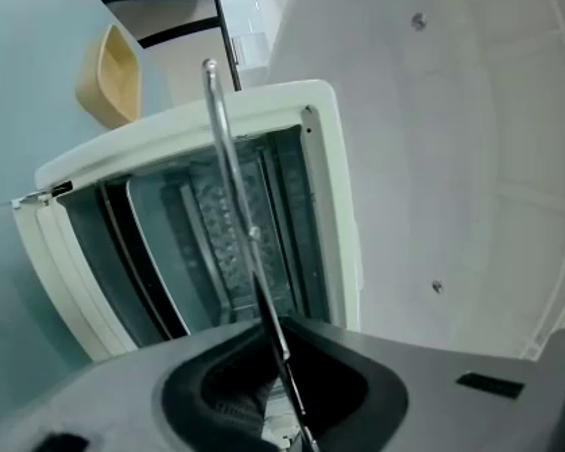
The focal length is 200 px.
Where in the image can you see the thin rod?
(236, 199)

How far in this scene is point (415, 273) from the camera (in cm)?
349.4

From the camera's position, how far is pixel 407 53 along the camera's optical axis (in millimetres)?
2134

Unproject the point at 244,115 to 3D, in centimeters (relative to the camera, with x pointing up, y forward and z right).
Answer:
(7.3, 12.2, -2.4)

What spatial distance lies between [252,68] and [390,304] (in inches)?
251.05

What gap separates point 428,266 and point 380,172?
1987 mm

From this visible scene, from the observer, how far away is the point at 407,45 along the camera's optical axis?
2.06 metres

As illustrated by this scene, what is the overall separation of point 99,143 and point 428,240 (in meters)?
3.97

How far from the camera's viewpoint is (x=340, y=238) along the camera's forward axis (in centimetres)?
15.9

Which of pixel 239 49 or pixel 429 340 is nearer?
pixel 429 340

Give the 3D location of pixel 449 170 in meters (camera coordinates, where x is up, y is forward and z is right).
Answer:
(0.748, 2.356, 2.344)

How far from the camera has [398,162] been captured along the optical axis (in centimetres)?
327.5

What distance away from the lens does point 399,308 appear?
3761mm

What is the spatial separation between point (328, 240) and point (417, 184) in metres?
3.68

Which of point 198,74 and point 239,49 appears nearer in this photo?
point 198,74

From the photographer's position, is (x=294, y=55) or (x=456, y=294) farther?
(x=294, y=55)

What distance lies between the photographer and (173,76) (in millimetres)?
568

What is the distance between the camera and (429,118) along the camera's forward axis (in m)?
2.36
